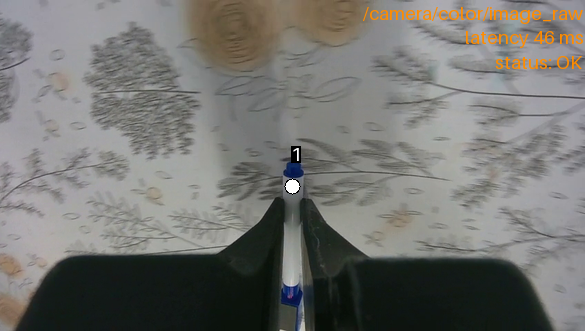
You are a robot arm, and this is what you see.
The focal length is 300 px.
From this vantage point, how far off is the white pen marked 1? Around 13.6 cm.
